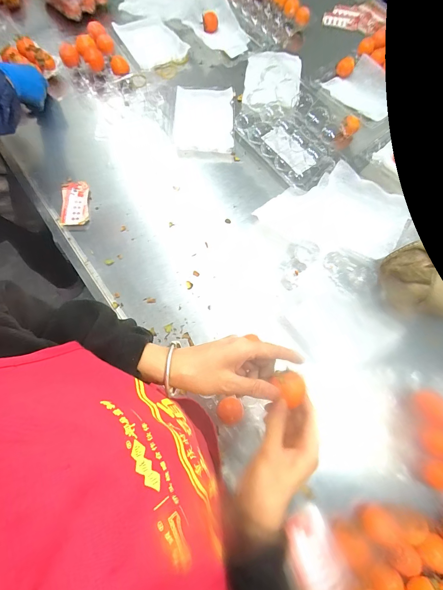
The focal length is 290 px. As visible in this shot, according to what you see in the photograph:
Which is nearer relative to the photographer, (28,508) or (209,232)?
(28,508)

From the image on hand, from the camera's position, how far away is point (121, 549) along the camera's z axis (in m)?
0.150

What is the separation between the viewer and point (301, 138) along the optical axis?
59.6 centimetres

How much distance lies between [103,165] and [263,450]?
66.2 centimetres

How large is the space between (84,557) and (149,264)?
0.512 m

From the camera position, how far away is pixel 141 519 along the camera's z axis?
17.0cm

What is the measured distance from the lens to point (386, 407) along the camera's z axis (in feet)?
1.634

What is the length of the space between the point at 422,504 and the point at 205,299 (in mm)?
481

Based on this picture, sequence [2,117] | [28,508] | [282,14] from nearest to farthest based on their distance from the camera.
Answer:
[28,508], [2,117], [282,14]

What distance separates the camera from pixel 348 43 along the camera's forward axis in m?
0.797

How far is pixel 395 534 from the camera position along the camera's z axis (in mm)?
432

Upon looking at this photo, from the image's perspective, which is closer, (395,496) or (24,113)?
(395,496)

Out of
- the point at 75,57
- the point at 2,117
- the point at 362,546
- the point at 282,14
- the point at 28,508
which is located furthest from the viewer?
the point at 282,14

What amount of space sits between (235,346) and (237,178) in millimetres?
474

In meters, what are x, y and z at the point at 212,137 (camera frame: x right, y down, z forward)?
(-0.020, -0.371, 0.677)

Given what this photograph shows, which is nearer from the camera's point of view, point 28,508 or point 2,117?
point 28,508

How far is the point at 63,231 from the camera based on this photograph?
611mm

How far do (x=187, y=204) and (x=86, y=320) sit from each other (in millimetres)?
405

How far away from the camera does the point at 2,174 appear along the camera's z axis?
0.689m

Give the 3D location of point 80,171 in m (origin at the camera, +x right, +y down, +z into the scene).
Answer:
(-0.327, -0.287, 0.664)

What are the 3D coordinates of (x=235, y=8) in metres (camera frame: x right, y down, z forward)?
(0.040, -0.840, 0.842)

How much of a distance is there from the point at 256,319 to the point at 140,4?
0.960 meters

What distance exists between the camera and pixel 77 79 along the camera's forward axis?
727 millimetres
